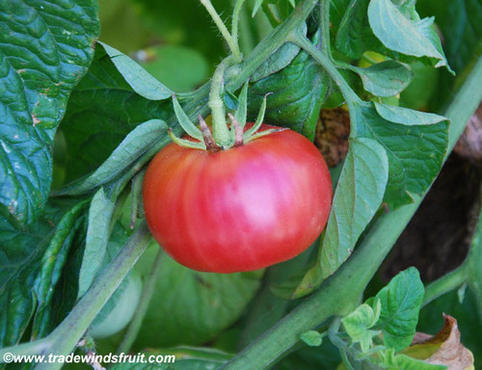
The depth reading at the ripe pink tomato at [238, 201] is 0.349 metres.
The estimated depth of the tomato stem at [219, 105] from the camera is 0.366 metres.
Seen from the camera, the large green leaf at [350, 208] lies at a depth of 0.384 metres.
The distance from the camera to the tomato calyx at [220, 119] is 0.362 metres.
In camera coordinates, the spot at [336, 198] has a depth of 0.392 metres.
